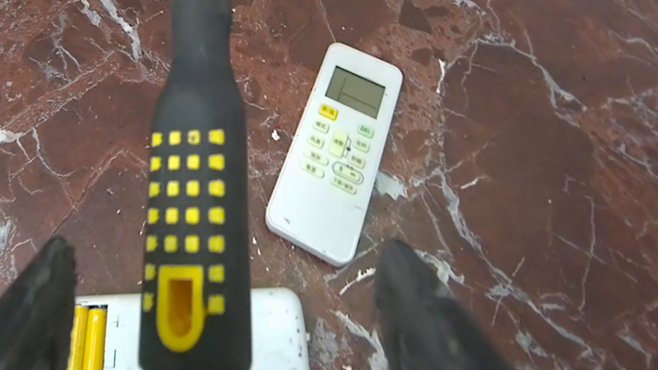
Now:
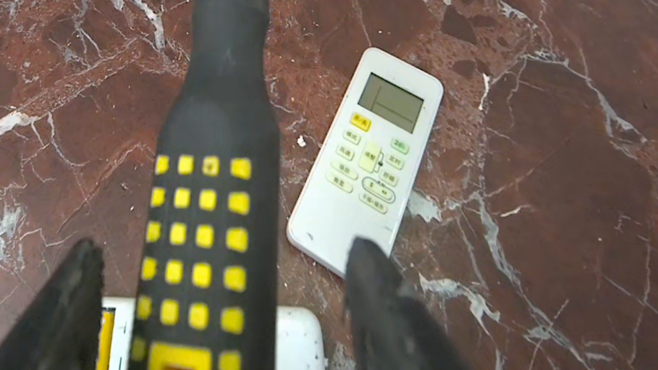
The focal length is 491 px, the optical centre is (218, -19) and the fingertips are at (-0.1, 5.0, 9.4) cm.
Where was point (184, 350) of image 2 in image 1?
[183, 267]
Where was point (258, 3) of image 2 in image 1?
[223, 9]
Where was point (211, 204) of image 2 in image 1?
[196, 165]
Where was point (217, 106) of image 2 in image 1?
[195, 91]
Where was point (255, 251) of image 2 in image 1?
[231, 195]
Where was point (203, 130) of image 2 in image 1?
[185, 112]
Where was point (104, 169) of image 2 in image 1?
[90, 177]
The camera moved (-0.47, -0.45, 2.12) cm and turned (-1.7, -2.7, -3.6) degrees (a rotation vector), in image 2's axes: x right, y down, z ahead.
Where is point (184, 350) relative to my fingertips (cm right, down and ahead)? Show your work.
Match in image 1: (183, 267)
Lens distortion: small
Corrected for the turn = (183, 267) rotated by (1.7, 2.7, 3.6) degrees = (189, 245)
Parallax in y = 245 − 350 = -105 px
Pixels from centre = 245 − (-19) = 264 px
Depth = (focal length × move down − pixels from centre × move ahead) ÷ parallax = (491 × (-0.45) − 264 × 2.12) ÷ (-105) = (-220.95 − 559.68) ÷ (-105) = -780.63 ÷ (-105) = 7.4 cm
Right of the camera ≈ -0.5 cm
Down from the camera ≈ 5.2 cm
Offset = (right, down, depth) − fingertips = (-0.5, 5.2, 7.4) − (-0.1, 5.0, 9.4) = (-0.4, 0.2, -2.0) cm
If I closed now, would that point be between the fingertips? yes
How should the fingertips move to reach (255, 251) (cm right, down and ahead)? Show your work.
Match in image 1: (231, 195)
Lens distortion: small
Corrected for the turn = (231, 195) rotated by (1.7, 2.7, 3.6) degrees = (241, 179)
Parallax in y = 179 − 251 = -72 px
Pixels from centre = 179 − (-19) = 198 px
Depth = (focal length × move down − pixels from centre × move ahead) ÷ parallax = (491 × (-0.45) − 198 × 2.12) ÷ (-72) = (-220.95 − 419.76) ÷ (-72) = -640.71 ÷ (-72) = 8.9 cm
Right of the camera ≈ 0.7 cm
Down from the camera ≈ 4.6 cm
Offset = (right, down, depth) − fingertips = (0.7, 4.6, 8.9) − (-0.1, 5.0, 9.4) = (0.8, -0.4, -0.5) cm
If I closed now, would that point be between the fingertips? yes
